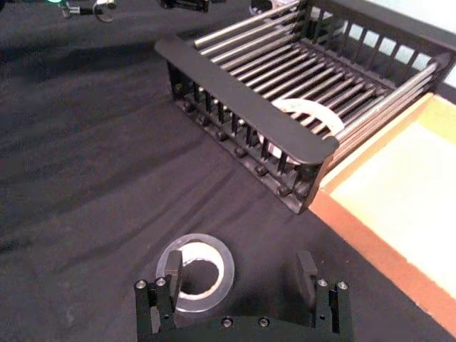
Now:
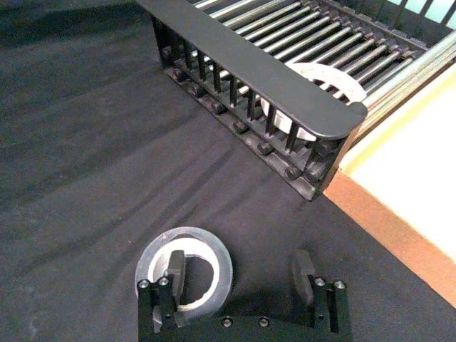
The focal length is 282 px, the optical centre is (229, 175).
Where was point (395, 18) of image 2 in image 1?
[370, 61]
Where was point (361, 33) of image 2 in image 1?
[342, 73]
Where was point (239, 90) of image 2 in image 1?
[239, 121]
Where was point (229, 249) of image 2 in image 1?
[232, 252]
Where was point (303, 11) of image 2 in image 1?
[293, 53]
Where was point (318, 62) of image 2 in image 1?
[306, 98]
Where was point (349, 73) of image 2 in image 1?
[331, 107]
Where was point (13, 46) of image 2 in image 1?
[44, 79]
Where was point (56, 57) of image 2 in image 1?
[81, 89]
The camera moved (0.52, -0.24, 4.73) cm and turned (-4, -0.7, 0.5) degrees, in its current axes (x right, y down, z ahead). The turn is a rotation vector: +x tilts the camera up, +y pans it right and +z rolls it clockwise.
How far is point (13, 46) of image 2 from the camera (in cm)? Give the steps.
In image 1: (44, 79)
Lens distortion: small
Corrected for the turn = (44, 79) rotated by (4, 0.7, -0.5) degrees = (43, 59)
Shift in x = 43 - 13 = 30 px
Pixels from centre = 43 - 229 = -186 px
Depth = (focal length × move right - pixels from centre × move ahead) / shift = (282 × 0.52 - (-186) × 4.73) / 30 = (146.64 - (-879.78)) / 30 = 1026.42 / 30 = 34.2 cm
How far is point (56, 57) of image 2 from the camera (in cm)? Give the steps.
In image 1: (81, 89)
Lens distortion: small
Corrected for the turn = (81, 89) rotated by (4, 0.7, -0.5) degrees = (81, 69)
Shift in x = 81 - 56 = 25 px
Pixels from centre = 81 - 229 = -148 px
Depth = (focal length × move right - pixels from centre × move ahead) / shift = (282 × 0.52 - (-148) × 4.73) / 25 = (146.64 - (-700.04)) / 25 = 846.68 / 25 = 33.9 cm
